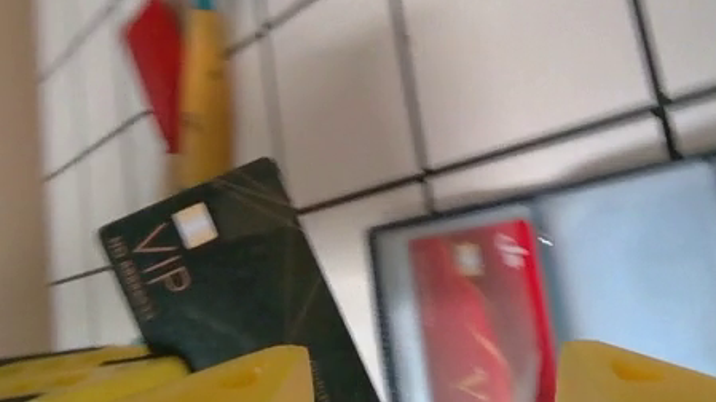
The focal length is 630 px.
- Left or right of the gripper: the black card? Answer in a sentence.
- Pretty sure it's left.
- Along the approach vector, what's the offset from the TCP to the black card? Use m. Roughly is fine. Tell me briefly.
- Estimated 0.07 m.
